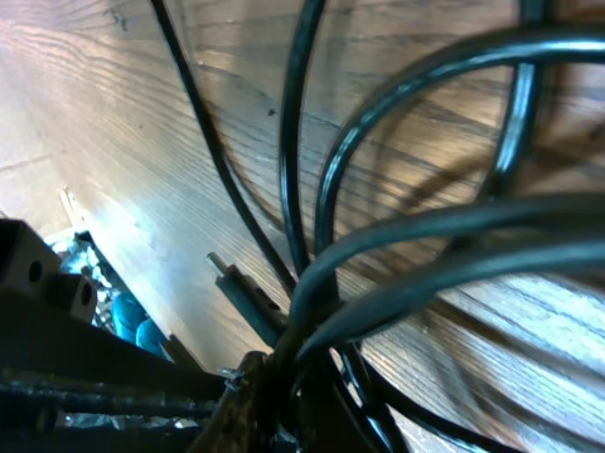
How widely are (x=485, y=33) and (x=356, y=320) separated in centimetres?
5.7

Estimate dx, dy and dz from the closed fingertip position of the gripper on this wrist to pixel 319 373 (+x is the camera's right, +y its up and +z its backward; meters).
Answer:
(0.006, 0.005, 0.014)

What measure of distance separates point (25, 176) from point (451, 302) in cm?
80.0

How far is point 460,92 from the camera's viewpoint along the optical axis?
7.6cm

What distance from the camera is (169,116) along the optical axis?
19.2 centimetres

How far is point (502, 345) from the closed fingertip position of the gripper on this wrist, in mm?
50

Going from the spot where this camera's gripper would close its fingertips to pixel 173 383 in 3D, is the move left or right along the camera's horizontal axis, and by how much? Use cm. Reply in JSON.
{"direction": "left", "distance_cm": 2.7}

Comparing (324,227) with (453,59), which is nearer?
(453,59)

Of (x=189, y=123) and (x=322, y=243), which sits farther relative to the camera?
(x=189, y=123)

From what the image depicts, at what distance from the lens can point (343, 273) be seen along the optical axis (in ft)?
0.435

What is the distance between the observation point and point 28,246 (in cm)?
12.0

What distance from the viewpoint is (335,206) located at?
0.379ft

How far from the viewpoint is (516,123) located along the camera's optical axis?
0.229 ft

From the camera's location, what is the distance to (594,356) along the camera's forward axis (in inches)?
3.14

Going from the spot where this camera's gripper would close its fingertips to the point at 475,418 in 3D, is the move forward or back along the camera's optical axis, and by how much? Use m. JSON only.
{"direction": "forward", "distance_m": 0.021}

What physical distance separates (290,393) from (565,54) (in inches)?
2.89

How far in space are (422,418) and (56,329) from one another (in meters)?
0.101

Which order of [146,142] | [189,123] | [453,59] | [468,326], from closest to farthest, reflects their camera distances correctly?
[453,59] → [468,326] → [189,123] → [146,142]

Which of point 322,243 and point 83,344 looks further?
point 322,243

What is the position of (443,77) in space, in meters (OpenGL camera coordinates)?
(0.026, 0.028, -0.076)

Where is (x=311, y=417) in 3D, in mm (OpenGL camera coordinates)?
(1, -30, -64)

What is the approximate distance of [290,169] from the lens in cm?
12.3

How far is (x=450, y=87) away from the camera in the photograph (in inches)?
3.05

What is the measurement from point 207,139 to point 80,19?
141 mm

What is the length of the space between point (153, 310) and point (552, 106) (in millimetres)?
550

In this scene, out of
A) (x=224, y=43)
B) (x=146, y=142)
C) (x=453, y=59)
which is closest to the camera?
(x=453, y=59)

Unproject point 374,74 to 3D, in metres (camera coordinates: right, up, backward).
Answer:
(0.016, 0.033, -0.090)
